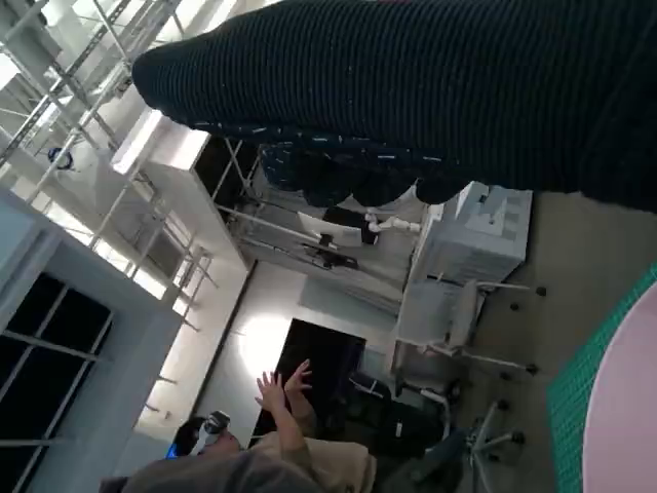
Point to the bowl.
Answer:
(627,410)

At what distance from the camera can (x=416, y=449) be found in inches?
101.33

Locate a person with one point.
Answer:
[257,463]
